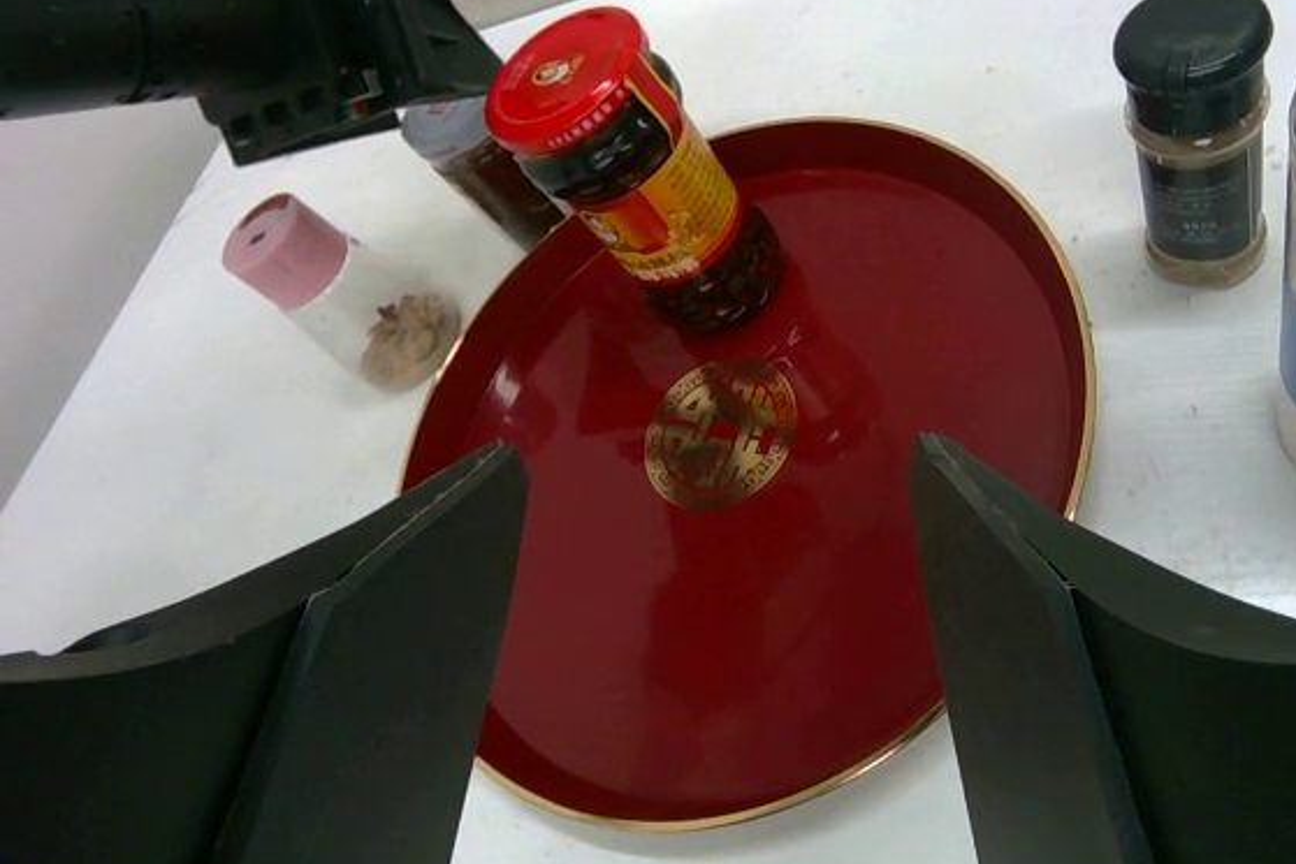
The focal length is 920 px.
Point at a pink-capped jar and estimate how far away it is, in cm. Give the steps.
Location: (374, 311)
Opposite edges: (311, 335), (369, 248)
Apparent size = √((369 - 311)² + (335 - 248)²) = 105 px
Actual size ≈ 5.1 cm
Depth = focal length × actual size / apparent size = 920 × 5.1 / 105 = 44.7 cm
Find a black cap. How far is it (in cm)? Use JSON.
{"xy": [1192, 42], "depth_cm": 25.3}
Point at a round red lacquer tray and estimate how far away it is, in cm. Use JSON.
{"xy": [719, 656], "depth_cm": 32.5}
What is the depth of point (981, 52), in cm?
43.5
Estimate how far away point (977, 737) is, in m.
0.110
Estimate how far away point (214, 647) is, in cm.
6.8
